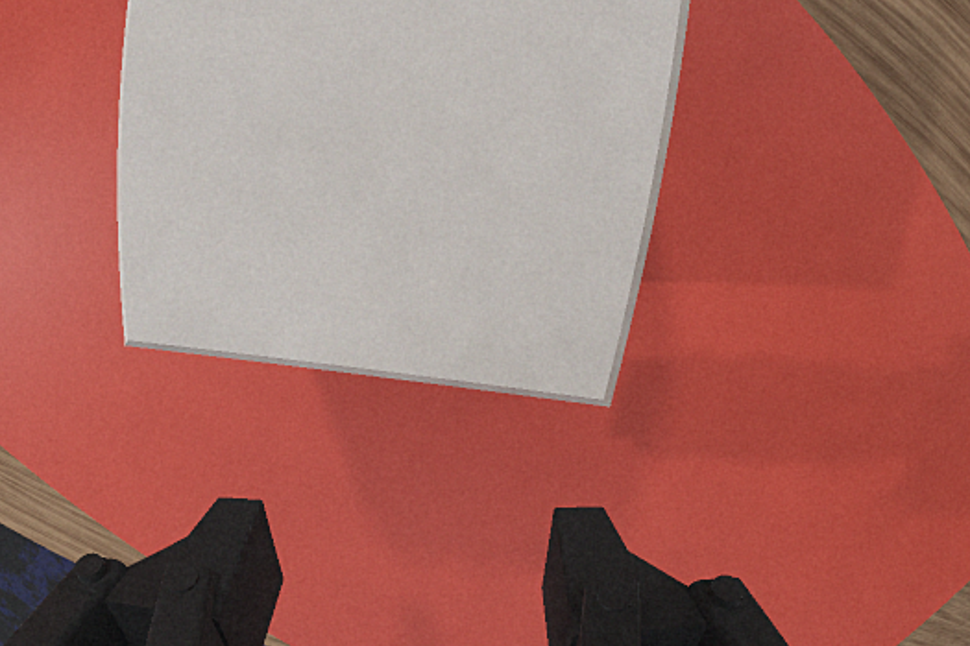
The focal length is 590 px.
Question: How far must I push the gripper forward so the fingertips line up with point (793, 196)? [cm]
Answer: The forward distance from the fingertips along the tool axis to point (793, 196) is 5.9 centimetres.

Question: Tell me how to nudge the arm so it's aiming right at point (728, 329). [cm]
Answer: You point straight at point (728, 329) after moving 7.2 centimetres right and 1.4 centimetres up.

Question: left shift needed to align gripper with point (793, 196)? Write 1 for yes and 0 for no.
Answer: 0

